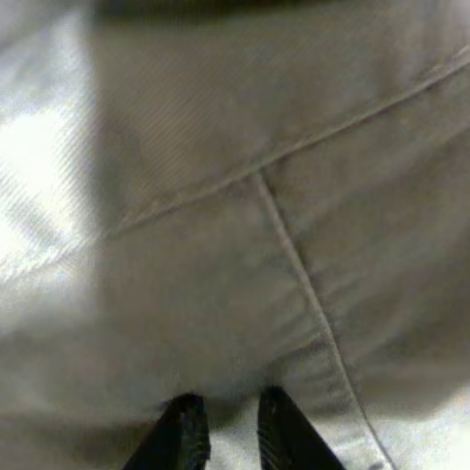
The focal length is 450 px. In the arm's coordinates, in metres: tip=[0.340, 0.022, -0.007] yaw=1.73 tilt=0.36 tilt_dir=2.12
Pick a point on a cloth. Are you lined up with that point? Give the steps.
Cloth: pixel (131, 209)
Going straight down, the gripper lands at: (220, 398)
Error right in the image: about -0.017 m
Error up in the image: about 0.042 m
Image right, in the arm's axes = (cos(yaw), sin(yaw)) = (cos(1.73), sin(1.73)) = (-0.159, 0.987)
Image up, in the arm's axes = (-sin(yaw), cos(yaw)) = (-0.987, -0.159)
Move = error right * image right + error up * image up = -0.017 * (-0.159, 0.987) + 0.042 * (-0.987, -0.159) = (-0.039, -0.023) m
Target = tip + move = (0.340, 0.022) + (-0.039, -0.023) = (0.301, -0.001) m
Length of the move = sqrt((-0.039)^2 + (-0.023)^2) = 0.045 m
Lined up (within 0.02 m)? 0.045 >= 0.02, so no
